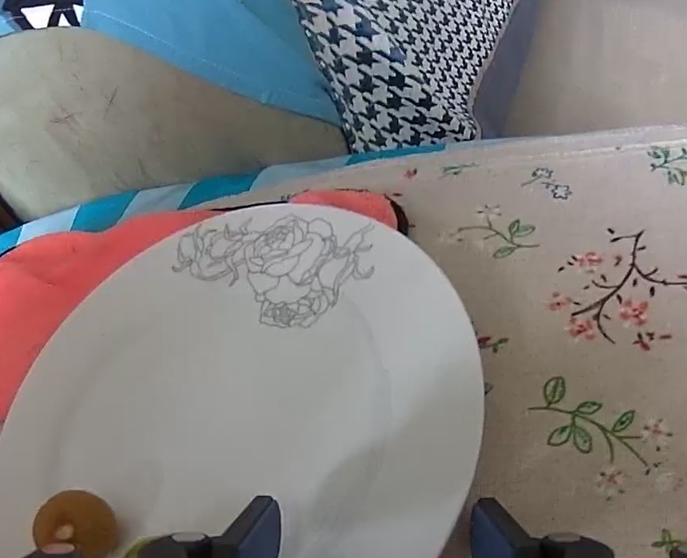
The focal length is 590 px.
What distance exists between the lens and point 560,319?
200 mm

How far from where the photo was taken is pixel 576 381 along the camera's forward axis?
0.181 meters

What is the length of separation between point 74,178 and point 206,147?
13.6 cm

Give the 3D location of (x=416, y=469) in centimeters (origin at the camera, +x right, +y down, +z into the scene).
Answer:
(2.1, 5.4, 16.4)

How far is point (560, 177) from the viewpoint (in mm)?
251

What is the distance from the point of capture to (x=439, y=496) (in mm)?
154

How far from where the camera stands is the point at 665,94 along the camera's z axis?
0.815 metres

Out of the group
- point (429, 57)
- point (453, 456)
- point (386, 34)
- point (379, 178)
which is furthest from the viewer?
point (429, 57)

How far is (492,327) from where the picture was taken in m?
0.208

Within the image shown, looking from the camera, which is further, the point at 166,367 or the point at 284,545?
the point at 166,367

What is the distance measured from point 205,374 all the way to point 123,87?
215 millimetres

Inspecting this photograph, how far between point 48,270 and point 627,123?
2.589ft

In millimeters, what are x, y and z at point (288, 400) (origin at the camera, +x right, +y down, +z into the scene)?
(-19, 42, 206)

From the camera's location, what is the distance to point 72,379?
0.248m

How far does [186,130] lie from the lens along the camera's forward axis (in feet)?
1.175

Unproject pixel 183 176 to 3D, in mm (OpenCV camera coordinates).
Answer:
(-108, -71, 392)

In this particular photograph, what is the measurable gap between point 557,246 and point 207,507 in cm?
16.3

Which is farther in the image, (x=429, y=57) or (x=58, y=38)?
(x=429, y=57)

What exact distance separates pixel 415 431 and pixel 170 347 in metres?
0.119

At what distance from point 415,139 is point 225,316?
0.943ft

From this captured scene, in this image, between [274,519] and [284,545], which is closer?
[274,519]

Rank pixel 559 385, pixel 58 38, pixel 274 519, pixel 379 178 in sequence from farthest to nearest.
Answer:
1. pixel 58 38
2. pixel 379 178
3. pixel 559 385
4. pixel 274 519

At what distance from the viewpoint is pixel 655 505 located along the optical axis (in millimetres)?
143
